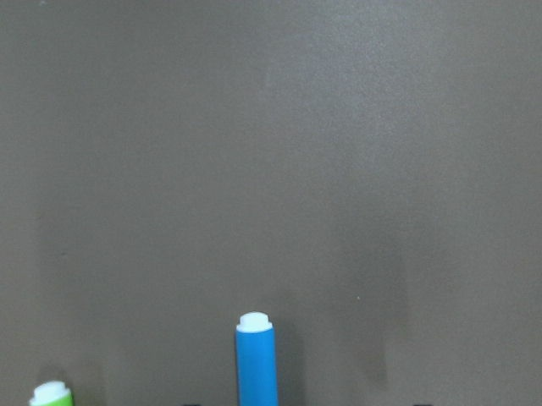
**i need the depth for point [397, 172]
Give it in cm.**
16.6 centimeters.

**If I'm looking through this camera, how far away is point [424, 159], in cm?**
16.6 centimeters.

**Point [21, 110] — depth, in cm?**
17.9 centimeters.

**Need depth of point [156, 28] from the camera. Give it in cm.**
17.9 centimeters.

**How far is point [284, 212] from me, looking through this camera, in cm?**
16.5 centimeters.

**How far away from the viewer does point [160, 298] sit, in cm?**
16.4 centimeters.

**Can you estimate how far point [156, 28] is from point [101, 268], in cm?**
11.1 centimeters.

